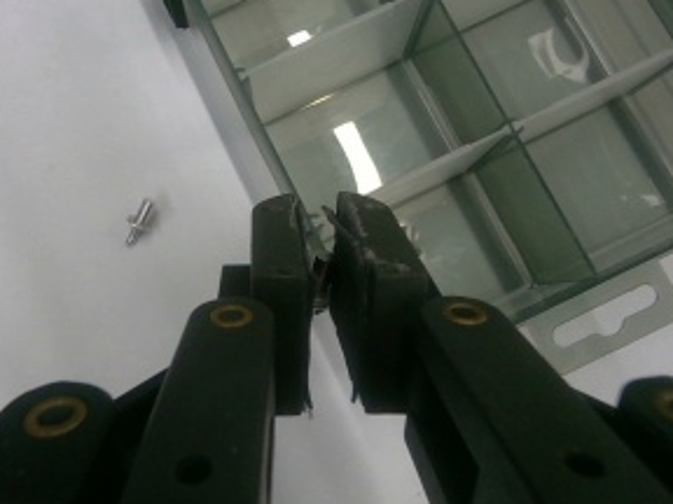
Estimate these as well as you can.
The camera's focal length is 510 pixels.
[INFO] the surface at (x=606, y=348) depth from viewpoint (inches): 6.0
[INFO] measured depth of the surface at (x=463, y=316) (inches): 3.1
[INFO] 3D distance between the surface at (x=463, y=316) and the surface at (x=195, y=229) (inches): 4.9
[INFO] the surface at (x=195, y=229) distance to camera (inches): 7.1
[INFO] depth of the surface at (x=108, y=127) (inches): 7.2
